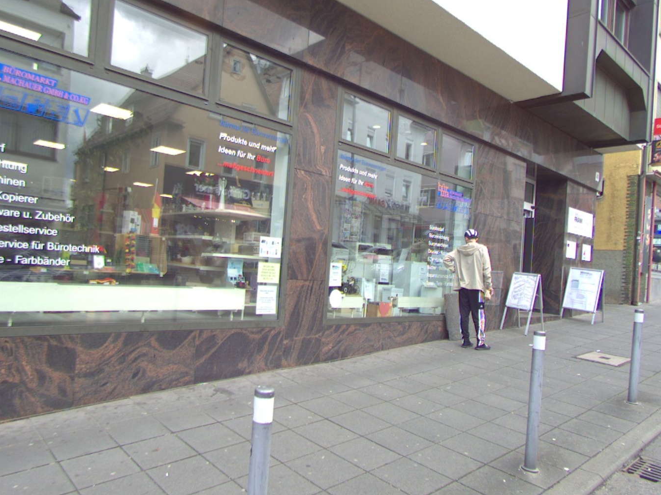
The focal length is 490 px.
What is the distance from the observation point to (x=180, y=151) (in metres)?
10.0

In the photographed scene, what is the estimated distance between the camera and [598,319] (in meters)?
10.8

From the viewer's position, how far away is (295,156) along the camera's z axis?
5.47 metres

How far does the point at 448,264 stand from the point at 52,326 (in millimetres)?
5456

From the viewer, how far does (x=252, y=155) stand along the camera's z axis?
5023mm

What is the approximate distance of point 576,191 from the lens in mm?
11165

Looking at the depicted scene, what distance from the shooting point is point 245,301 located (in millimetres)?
5549

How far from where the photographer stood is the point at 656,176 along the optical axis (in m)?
15.1

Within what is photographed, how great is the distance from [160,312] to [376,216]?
23.9 feet

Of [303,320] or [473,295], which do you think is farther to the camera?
[473,295]

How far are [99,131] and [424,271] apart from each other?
5474 millimetres

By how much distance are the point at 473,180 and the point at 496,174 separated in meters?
0.77

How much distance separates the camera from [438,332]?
7.56m

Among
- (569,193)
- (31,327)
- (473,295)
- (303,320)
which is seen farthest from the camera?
(569,193)

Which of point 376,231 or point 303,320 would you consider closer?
point 303,320

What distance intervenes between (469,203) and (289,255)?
407 cm

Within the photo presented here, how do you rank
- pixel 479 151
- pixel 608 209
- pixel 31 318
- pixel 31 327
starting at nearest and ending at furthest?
pixel 31 327
pixel 31 318
pixel 479 151
pixel 608 209

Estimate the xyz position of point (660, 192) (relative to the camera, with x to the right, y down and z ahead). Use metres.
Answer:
(9.57, -1.55, 15.29)

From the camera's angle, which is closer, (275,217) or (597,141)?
(275,217)

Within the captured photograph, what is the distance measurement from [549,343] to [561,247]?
3.86 m

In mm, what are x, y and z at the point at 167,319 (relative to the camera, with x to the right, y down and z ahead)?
(-1605, 682, 4656)

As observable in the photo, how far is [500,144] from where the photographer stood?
8.69m

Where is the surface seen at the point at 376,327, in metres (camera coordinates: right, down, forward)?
(0.59, 1.01, 6.51)
